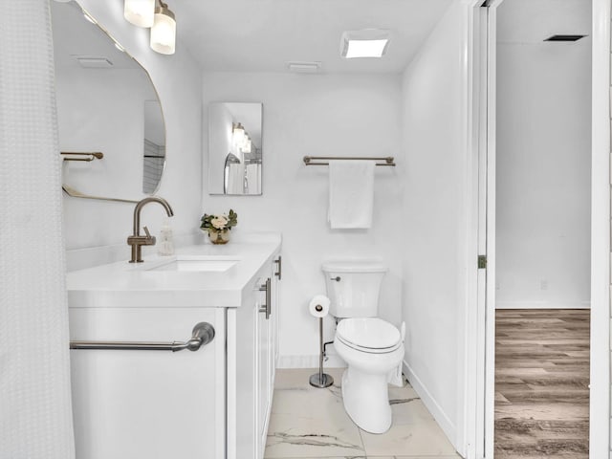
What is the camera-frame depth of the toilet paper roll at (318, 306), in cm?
243.4
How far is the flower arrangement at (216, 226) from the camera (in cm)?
248.8
